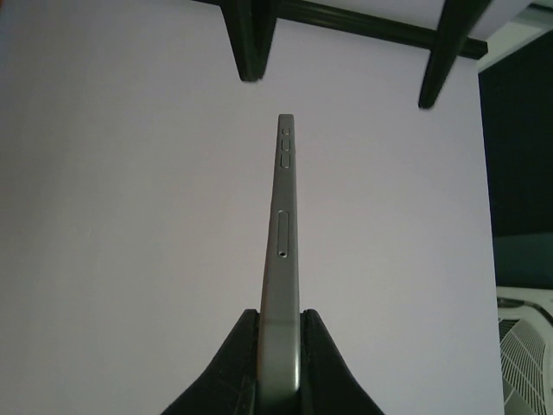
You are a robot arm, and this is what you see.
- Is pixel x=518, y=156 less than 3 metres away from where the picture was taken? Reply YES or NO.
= YES
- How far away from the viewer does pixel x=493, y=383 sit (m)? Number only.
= 0.641
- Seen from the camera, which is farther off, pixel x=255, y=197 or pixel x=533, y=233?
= pixel x=533, y=233
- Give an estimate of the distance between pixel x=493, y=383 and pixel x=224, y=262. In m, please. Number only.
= 0.565
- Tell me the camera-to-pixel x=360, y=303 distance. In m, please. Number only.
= 0.607
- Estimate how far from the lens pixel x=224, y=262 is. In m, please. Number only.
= 0.566
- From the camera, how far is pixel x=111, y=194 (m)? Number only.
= 0.545
